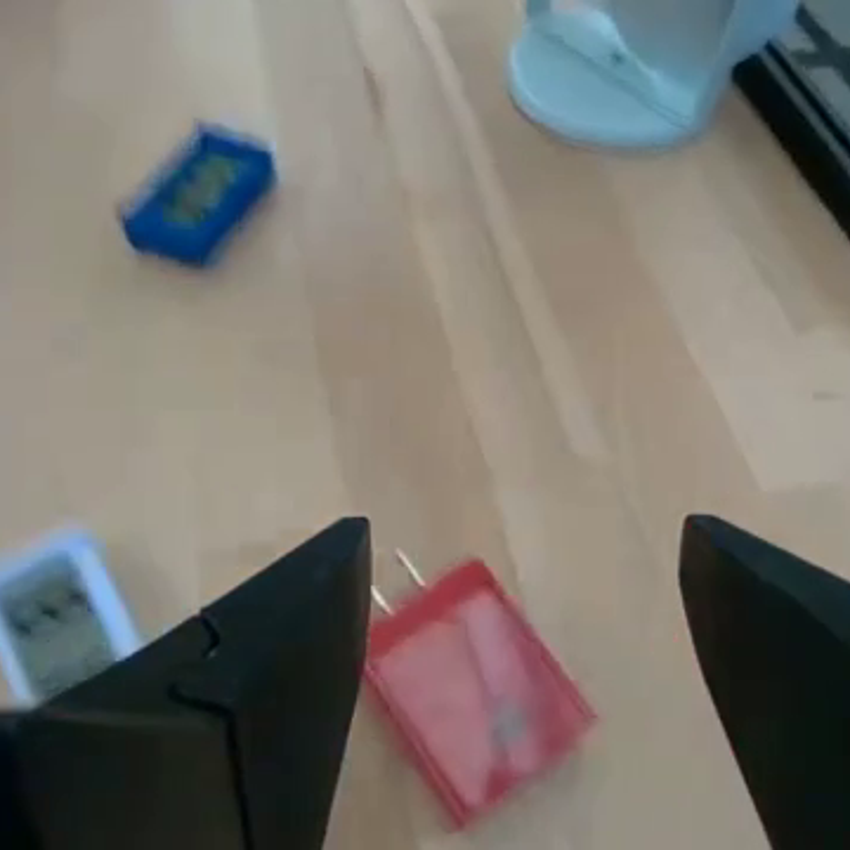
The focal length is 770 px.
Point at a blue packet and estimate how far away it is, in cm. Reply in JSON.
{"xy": [201, 192], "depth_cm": 30.5}
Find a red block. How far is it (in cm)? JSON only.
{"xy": [471, 685], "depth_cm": 20.0}
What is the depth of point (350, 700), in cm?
9.3
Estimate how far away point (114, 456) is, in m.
0.253
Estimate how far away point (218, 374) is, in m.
0.274
